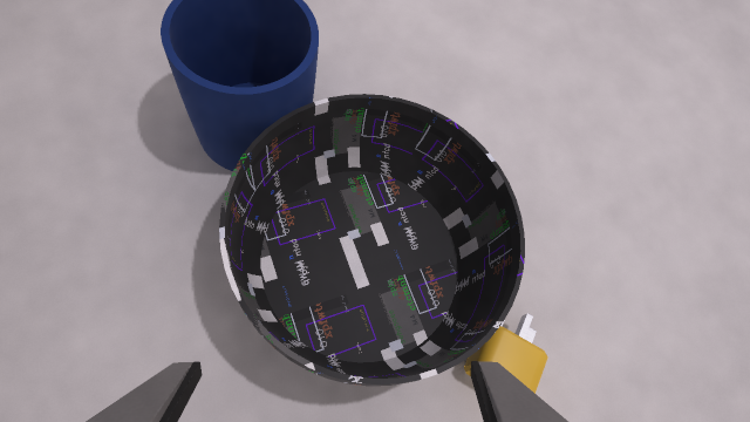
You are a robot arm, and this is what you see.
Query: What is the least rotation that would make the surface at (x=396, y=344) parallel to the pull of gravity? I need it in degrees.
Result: 90 deg
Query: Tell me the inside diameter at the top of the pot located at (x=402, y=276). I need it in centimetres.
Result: 16.2 cm
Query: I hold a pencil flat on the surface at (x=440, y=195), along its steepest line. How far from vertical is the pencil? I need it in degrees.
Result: 24 deg
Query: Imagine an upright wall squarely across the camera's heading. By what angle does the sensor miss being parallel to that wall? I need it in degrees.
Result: 65 deg
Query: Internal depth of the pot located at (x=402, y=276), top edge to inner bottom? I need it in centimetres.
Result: 6.9 cm
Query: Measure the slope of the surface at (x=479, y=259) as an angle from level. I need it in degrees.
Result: 72 deg
